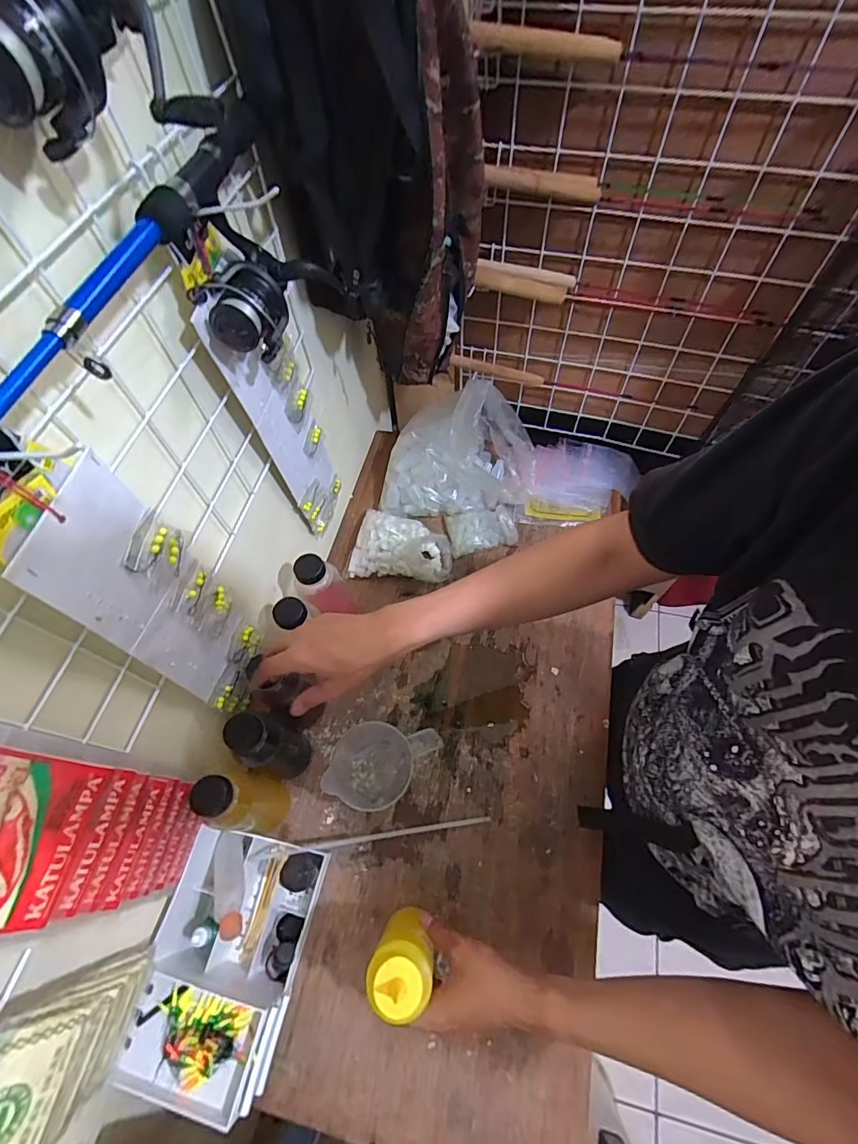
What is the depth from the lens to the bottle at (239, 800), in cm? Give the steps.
Edge pixels: (188, 795), (290, 808)
Actual size across the line of sight ~ 12.4 cm
Apparent size = sqrt((290 - 188)**2 + (808 - 795)**2) = 103 px
Focal length ~ 480 px
Distance = focal length * actual size / apparent size = 480 * 12.4 / 103 = 57.8 cm
